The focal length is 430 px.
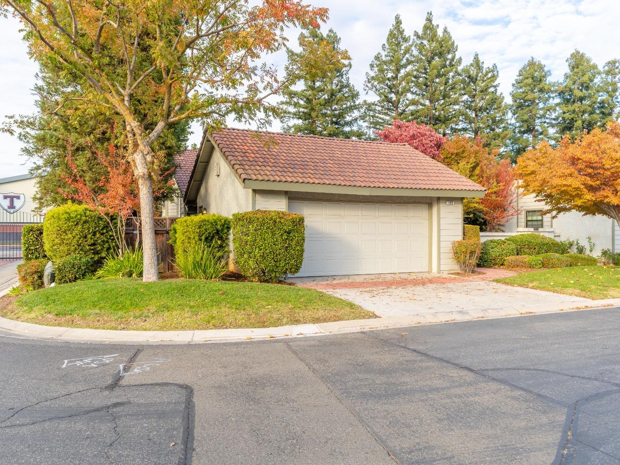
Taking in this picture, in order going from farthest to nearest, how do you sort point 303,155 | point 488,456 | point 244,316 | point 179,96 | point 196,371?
point 303,155 > point 179,96 > point 244,316 > point 196,371 > point 488,456

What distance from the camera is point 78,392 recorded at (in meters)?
4.22

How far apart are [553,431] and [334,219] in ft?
33.4

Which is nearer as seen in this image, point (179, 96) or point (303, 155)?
point (179, 96)

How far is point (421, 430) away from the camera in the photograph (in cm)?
338

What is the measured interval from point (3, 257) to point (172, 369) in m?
20.2

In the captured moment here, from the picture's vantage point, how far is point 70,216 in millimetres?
11609

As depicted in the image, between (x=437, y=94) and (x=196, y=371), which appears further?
(x=437, y=94)

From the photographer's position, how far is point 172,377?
4647 mm

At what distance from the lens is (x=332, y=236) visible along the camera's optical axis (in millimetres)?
13245

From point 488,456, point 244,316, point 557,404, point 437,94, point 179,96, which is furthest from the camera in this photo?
point 437,94

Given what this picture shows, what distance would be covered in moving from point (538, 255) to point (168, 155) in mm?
14347

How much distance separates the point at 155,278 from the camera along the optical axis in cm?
974

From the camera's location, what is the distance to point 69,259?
1084 centimetres

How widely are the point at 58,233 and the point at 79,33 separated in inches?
199

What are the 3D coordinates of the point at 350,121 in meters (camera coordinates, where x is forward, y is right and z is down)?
(35.73, 3.30, -9.17)

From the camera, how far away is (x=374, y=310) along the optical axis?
8223 millimetres

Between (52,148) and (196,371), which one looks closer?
(196,371)

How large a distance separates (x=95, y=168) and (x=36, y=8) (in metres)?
6.44

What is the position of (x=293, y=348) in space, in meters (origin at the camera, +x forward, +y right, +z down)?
(5.90, -0.23, 1.57)

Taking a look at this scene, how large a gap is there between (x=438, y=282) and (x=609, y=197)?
20.0ft

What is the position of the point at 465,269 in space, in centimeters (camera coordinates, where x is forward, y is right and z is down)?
(1413, 506, 122)

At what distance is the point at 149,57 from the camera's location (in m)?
14.5
